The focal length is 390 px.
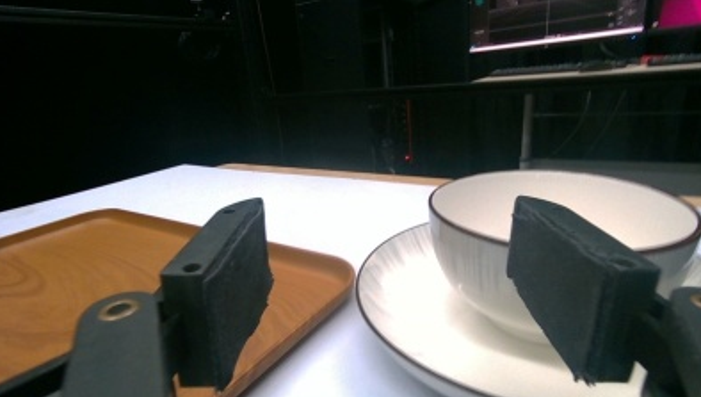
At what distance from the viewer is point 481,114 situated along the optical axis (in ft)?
5.859

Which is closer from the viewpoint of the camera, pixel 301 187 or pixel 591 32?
pixel 301 187

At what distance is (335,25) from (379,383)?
1.631 m

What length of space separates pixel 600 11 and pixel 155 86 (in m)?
1.605

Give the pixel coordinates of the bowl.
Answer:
[477, 226]

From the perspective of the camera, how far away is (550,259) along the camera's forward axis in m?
0.083

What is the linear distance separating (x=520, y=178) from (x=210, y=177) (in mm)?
521

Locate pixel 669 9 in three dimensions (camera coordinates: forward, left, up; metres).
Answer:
(1.268, -1.064, 0.628)

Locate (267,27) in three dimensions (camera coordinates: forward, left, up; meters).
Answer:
(1.573, 0.336, 0.695)

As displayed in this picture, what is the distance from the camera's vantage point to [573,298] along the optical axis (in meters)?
0.075

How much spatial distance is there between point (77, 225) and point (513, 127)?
171.9cm

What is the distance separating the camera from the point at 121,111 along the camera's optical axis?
4.104ft

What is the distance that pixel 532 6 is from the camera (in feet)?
4.862

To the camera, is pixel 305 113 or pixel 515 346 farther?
pixel 305 113

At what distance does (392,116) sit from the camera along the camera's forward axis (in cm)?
219.2

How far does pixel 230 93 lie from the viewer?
1.604m

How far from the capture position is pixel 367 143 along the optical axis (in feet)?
5.729

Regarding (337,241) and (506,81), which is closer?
(337,241)
